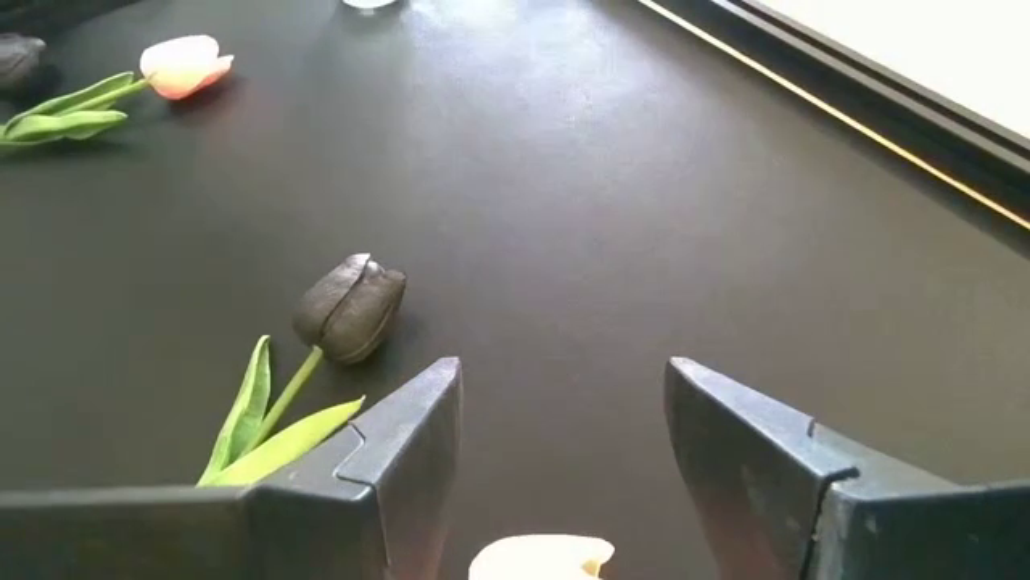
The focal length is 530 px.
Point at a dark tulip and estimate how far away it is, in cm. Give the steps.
Location: (348, 306)
Endpoints: (325, 351), (374, 261)
Size in pixels = √((374 - 325)² + (351 - 261)²) = 102 px
Physical size ≈ 4.1 cm
Depth = focal length × physical size / size in pixels = 530 × 4.1 / 102 = 21.3 cm
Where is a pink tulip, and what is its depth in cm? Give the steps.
Location: (184, 65)
Endpoints: (149, 82), (218, 45)
Size in pixels = √((218 - 149)² + (82 - 45)²) = 78 px
Physical size ≈ 4.6 cm
Depth = focal length × physical size / size in pixels = 530 × 4.6 / 78 = 31.3 cm
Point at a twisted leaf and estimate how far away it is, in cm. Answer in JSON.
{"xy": [242, 427], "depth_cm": 20.1}
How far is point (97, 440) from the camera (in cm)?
21.2
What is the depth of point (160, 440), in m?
0.210
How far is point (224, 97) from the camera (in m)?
0.336
